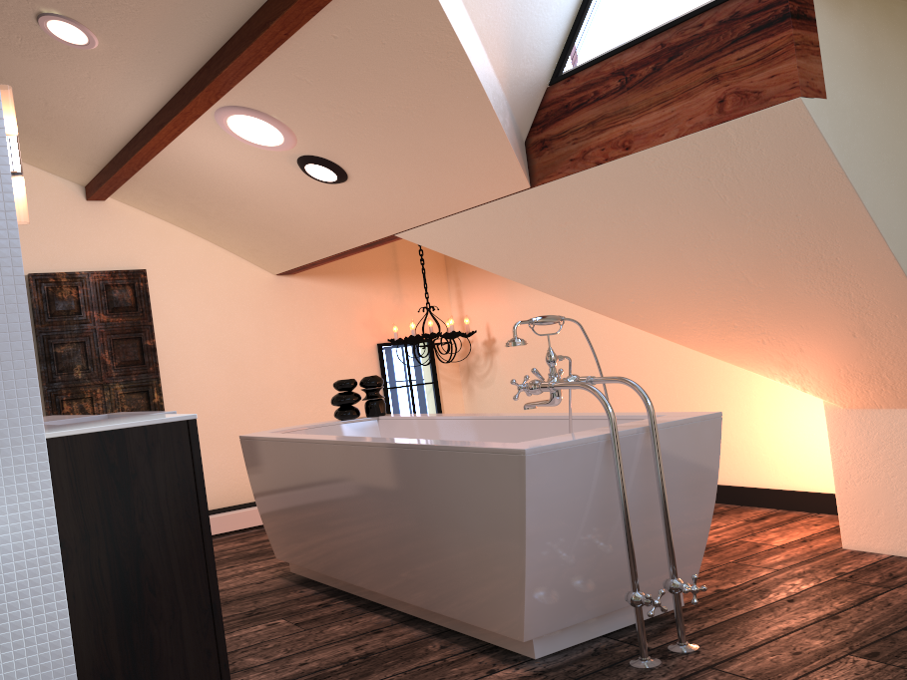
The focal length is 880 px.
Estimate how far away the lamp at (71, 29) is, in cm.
334.9
